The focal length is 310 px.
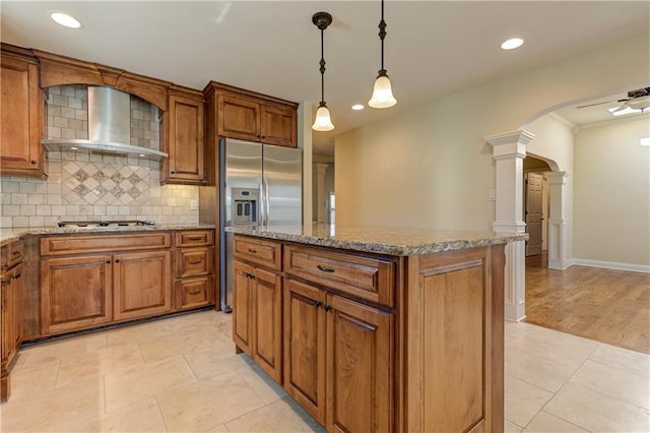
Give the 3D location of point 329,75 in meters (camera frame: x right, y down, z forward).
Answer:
(0.05, -1.40, 3.05)

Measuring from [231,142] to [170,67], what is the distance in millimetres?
850

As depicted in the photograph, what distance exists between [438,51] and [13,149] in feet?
11.7

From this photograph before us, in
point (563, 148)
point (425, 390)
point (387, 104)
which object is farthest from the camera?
point (563, 148)

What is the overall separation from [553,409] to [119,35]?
12.2 ft

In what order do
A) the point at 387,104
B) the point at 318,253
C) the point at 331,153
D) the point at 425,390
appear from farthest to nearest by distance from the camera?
1. the point at 331,153
2. the point at 387,104
3. the point at 318,253
4. the point at 425,390

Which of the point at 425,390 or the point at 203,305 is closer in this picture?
the point at 425,390

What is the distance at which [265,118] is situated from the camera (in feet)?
11.8

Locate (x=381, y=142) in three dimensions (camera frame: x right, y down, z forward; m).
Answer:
(0.83, -1.09, 4.54)

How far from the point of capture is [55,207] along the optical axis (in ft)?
9.48

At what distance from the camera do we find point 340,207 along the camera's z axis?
540cm

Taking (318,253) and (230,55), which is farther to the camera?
(230,55)

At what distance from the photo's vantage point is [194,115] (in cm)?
339

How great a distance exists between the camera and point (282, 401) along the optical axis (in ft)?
5.63

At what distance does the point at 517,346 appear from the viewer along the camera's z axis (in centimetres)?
242

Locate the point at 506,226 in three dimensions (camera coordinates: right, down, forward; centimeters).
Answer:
(177, 9, 300)

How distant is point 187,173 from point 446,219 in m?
3.01

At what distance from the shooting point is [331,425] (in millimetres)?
1315

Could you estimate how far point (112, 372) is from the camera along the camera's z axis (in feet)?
6.60

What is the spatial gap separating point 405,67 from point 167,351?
10.3 ft

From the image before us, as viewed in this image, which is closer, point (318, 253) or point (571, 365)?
point (318, 253)

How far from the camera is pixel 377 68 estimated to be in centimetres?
290

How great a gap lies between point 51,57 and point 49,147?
0.77m
